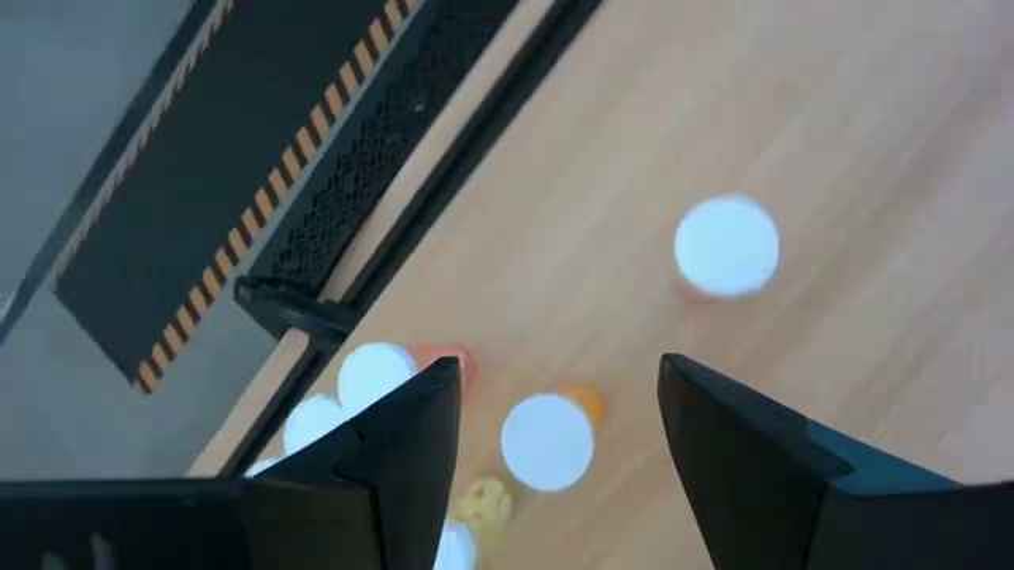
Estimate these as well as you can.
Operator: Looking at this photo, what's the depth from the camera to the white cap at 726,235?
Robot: 136 mm
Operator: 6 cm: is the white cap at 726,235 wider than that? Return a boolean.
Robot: False
